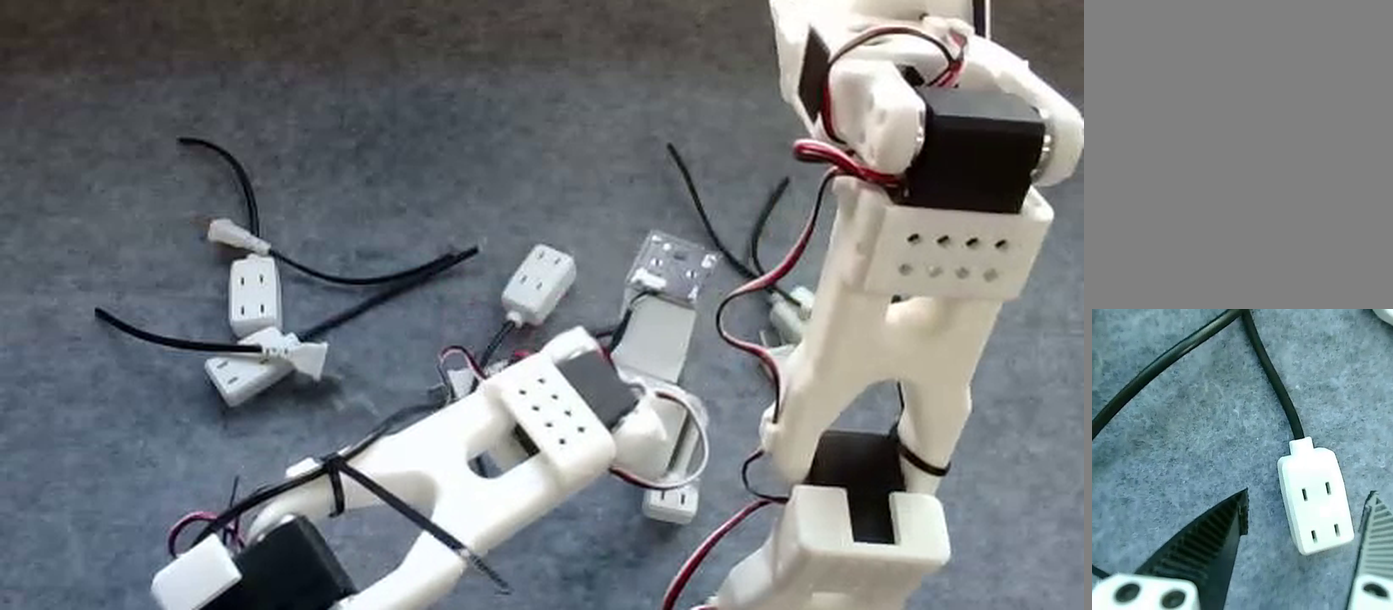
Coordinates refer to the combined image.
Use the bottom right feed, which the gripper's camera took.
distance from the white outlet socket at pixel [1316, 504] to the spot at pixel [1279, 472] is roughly 26 millimetres
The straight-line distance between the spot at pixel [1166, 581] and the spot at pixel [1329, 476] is 94 millimetres.
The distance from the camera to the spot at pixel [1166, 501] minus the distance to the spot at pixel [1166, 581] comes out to 80 millimetres.
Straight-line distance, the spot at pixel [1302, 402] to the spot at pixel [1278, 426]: 18 millimetres.
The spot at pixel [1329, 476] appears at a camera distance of 141 millimetres.
